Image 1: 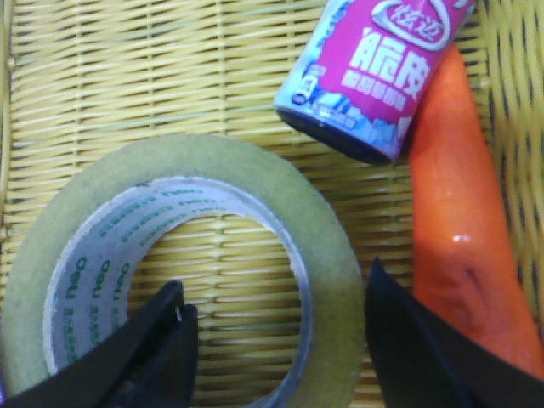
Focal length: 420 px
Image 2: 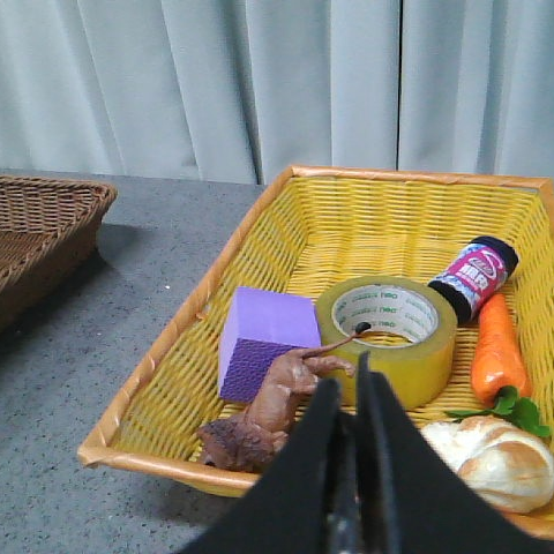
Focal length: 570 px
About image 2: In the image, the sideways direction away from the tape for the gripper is left.
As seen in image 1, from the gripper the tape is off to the left.
